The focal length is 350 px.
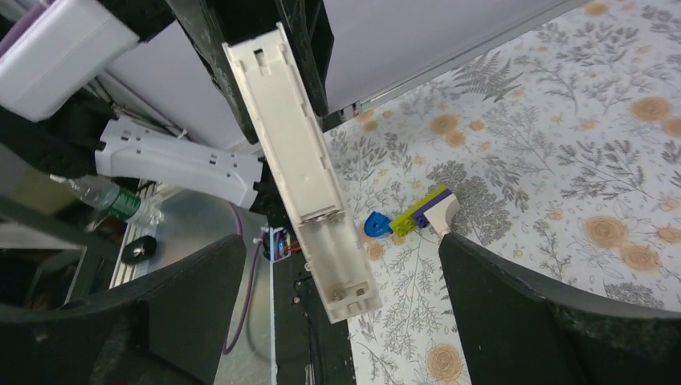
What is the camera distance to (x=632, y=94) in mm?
457

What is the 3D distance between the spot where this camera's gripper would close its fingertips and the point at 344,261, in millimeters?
31

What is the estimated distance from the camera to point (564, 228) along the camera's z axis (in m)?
0.414

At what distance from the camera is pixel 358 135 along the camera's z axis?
66.7 centimetres

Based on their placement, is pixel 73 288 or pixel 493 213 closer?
pixel 493 213

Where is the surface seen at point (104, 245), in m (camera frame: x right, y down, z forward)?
(-1.579, 0.322, 2.273)

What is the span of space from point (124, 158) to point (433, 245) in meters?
0.412

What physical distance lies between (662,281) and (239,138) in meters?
0.783

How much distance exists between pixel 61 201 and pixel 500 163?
2571 millimetres

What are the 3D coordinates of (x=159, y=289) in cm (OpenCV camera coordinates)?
(-4.5, 2.3, 8.5)

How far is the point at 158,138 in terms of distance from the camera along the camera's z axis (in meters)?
0.443

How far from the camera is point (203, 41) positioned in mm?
165

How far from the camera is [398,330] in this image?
445mm

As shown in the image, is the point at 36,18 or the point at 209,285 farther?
the point at 36,18

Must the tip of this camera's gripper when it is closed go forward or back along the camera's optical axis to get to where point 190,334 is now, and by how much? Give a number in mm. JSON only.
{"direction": "back", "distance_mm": 52}

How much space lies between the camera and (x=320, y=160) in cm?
16.5

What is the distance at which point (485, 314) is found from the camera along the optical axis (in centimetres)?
10.2

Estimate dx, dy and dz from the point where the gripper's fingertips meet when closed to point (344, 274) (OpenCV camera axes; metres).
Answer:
(0.001, 0.022, 0.029)

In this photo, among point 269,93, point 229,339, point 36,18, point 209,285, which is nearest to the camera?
point 209,285

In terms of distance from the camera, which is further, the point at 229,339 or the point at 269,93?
the point at 229,339

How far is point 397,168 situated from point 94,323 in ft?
1.776

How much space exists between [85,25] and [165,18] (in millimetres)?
68

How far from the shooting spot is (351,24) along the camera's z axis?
0.652 meters

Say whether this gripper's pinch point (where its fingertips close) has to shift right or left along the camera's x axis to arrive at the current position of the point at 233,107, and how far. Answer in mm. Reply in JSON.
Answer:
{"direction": "left", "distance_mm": 53}

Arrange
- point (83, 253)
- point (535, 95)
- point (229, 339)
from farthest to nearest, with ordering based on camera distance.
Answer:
point (83, 253) > point (229, 339) > point (535, 95)

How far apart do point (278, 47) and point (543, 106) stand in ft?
1.594

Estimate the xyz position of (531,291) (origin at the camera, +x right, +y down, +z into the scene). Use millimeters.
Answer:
(44, 22, 81)
